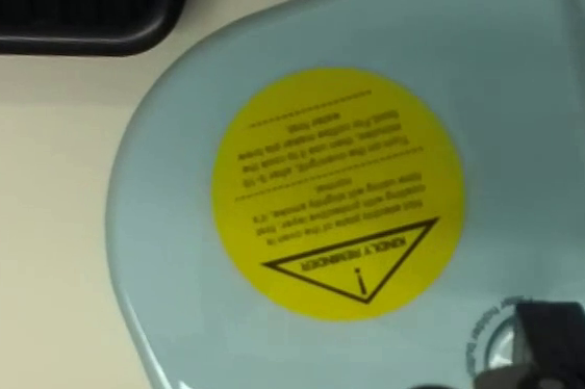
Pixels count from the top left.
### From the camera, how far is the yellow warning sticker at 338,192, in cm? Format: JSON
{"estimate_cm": 19.1}

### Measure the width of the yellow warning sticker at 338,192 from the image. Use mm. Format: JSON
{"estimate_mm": 63}

